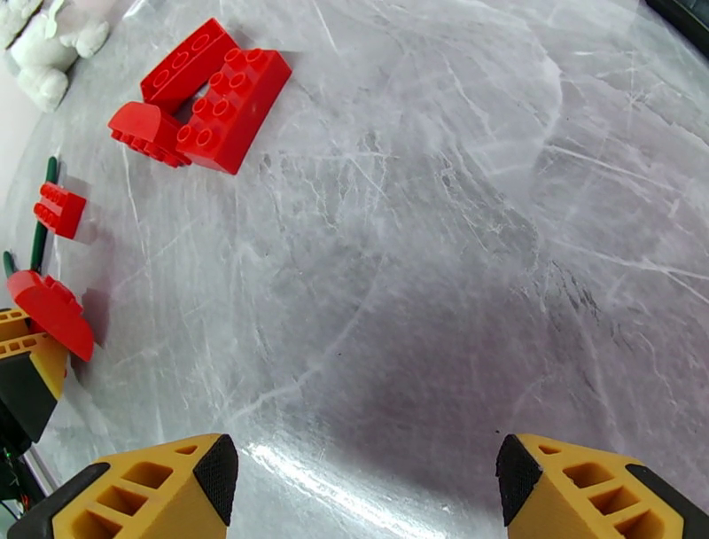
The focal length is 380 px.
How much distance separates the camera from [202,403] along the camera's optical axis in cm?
15.1

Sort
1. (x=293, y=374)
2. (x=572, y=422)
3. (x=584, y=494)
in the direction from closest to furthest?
1. (x=584, y=494)
2. (x=572, y=422)
3. (x=293, y=374)

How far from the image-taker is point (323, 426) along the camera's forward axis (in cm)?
13.4

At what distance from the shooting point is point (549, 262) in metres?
0.123

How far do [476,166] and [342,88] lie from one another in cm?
7.4

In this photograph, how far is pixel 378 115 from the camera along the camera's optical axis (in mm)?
153

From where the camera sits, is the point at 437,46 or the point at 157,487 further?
the point at 437,46

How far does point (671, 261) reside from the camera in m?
0.108

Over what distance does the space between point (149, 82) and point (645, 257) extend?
27.7 centimetres

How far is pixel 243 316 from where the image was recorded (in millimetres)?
153

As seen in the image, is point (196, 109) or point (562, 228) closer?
point (562, 228)

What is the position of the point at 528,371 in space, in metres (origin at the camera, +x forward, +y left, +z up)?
(0.118, -0.057, -0.035)

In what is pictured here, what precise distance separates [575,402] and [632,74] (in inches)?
6.06

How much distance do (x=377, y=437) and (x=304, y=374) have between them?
37mm

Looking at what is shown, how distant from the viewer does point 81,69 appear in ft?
0.927

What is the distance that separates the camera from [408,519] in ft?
0.389

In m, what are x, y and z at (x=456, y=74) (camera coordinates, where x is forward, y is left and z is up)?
(0.147, -0.041, 0.088)

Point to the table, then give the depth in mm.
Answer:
[443,266], 134 mm
